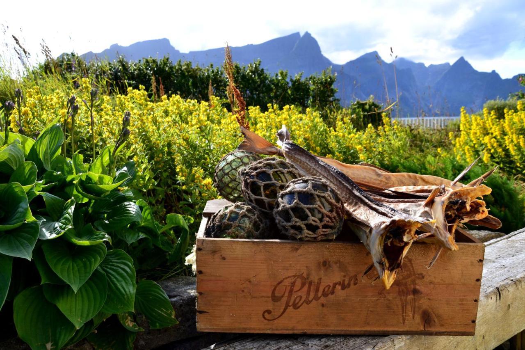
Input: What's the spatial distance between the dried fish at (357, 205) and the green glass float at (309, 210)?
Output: It's about 0.115 m.
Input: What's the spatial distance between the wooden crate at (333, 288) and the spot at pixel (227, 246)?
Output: It's about 0.213 m.
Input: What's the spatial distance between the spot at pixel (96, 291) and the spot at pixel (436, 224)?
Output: It's about 0.614 m.
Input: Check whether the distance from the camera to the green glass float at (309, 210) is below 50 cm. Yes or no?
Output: no
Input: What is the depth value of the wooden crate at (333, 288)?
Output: Approximately 1.103 m.
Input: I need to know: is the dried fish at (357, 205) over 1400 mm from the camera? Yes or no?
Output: no
